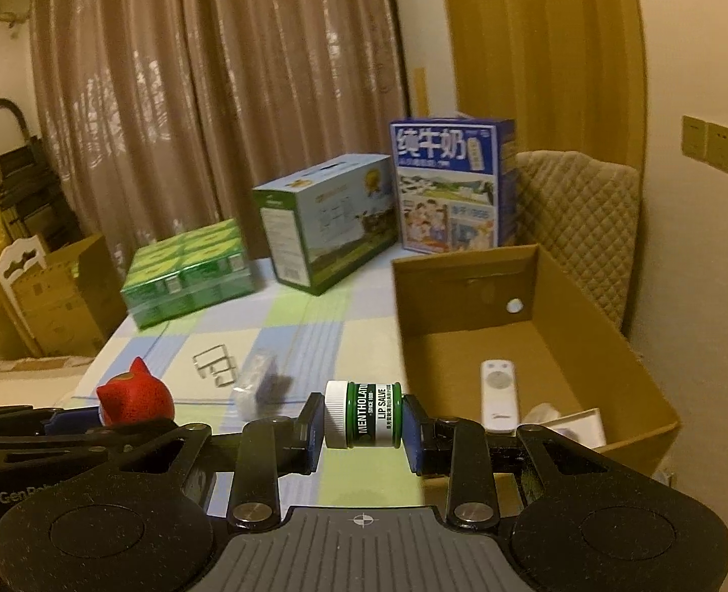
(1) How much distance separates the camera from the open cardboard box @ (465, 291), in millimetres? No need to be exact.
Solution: 521 mm
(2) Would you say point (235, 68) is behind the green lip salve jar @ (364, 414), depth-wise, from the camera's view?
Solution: yes
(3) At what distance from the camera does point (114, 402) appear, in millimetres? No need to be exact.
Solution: 155 mm
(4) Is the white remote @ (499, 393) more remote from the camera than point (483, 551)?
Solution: yes
